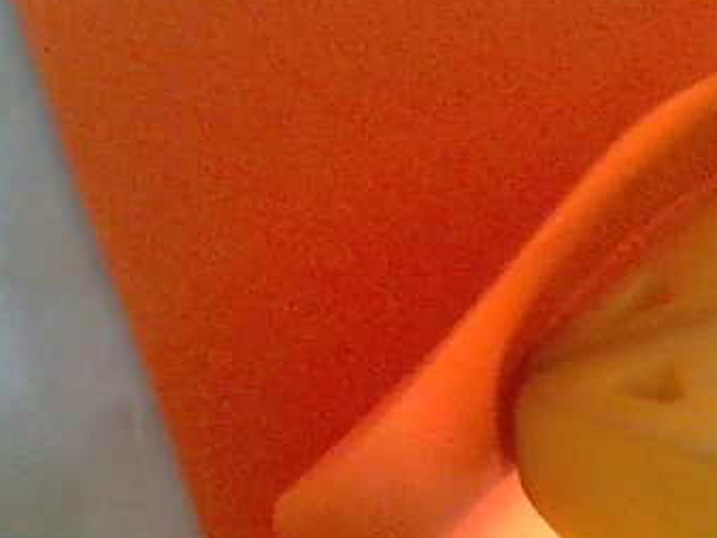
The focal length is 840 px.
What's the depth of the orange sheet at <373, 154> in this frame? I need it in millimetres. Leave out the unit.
73
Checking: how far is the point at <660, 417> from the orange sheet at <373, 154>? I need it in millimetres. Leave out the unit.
32
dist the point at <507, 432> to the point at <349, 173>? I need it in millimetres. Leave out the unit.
32
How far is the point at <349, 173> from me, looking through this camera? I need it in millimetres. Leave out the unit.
72
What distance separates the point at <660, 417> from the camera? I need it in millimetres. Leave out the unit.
59
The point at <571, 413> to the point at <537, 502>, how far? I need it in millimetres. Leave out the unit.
15
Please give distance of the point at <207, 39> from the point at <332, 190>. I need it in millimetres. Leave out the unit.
16
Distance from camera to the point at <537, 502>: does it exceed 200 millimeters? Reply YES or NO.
NO
